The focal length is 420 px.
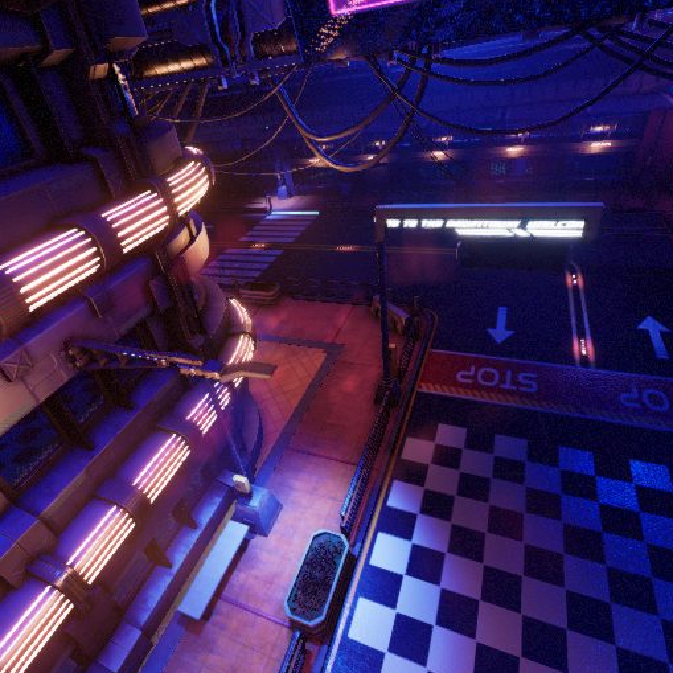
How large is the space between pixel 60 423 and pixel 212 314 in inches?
198

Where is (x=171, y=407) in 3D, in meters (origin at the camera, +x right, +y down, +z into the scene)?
(-3.95, 1.70, 9.73)

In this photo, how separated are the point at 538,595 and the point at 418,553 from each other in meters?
2.86

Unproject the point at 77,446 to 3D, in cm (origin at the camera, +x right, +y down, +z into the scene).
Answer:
(-513, 217, 793)

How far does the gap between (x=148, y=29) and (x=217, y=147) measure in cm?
2792

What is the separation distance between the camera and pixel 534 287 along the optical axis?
71.2ft

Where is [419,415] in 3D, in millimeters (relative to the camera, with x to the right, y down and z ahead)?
(2941, 2871, 15434)

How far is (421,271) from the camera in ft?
79.9

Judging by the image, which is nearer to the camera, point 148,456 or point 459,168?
point 148,456

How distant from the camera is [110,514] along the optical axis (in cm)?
750

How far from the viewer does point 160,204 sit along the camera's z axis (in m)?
7.67

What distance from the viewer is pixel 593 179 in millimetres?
30701

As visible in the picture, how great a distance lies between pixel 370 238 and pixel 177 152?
66.9 feet

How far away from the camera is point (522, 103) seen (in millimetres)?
29386

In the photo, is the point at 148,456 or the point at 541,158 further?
the point at 541,158

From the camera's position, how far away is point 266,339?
20067 mm

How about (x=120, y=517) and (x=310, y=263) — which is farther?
(x=310, y=263)

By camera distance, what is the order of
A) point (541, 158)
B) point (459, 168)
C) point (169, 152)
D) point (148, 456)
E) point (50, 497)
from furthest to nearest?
point (459, 168) → point (541, 158) → point (169, 152) → point (148, 456) → point (50, 497)

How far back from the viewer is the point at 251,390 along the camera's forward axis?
17126mm

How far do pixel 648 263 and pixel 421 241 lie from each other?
11.7m

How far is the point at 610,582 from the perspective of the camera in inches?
413

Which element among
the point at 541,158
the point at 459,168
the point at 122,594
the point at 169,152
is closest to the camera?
the point at 169,152

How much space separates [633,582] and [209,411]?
1087cm
